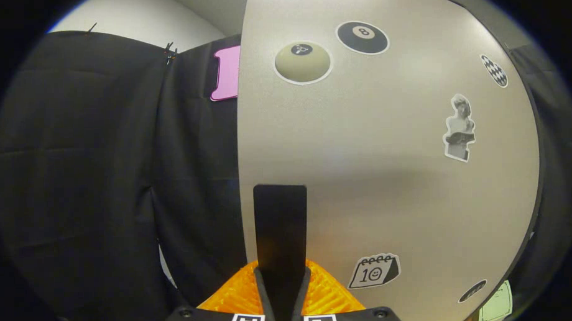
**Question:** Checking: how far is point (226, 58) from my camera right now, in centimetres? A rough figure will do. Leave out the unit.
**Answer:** 93

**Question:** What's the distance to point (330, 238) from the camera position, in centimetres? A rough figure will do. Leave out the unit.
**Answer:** 16

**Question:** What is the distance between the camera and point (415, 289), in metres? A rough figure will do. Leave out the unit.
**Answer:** 0.14

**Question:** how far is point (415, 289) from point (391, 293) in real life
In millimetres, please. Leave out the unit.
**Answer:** 33

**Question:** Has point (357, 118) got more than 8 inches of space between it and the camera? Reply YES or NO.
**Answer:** NO.

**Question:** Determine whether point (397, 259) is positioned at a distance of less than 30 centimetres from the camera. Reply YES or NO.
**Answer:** YES.

